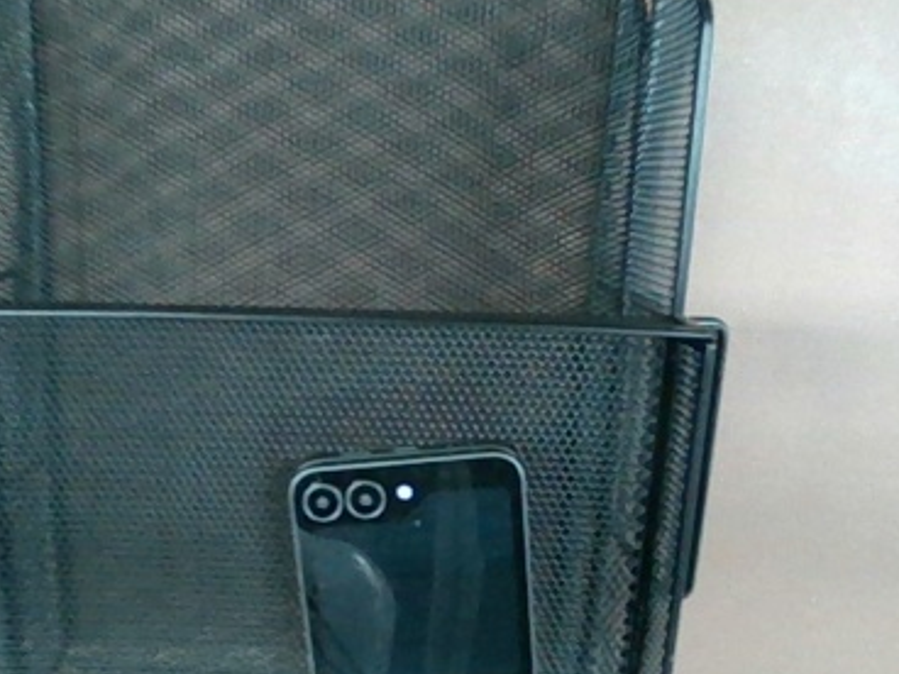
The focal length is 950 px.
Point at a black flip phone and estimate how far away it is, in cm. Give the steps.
Pixel: (411, 579)
Edges: (299, 585), (529, 571)
Span in the image = √((529 - 299)² + (585 - 571)²) = 230 px
True span ≈ 7.1 cm
Distance = focal length · true span / span in the image = 950 · 7.1 / 230 = 29.3 cm
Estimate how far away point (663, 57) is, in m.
0.316
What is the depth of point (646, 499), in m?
0.305
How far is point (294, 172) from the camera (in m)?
0.398
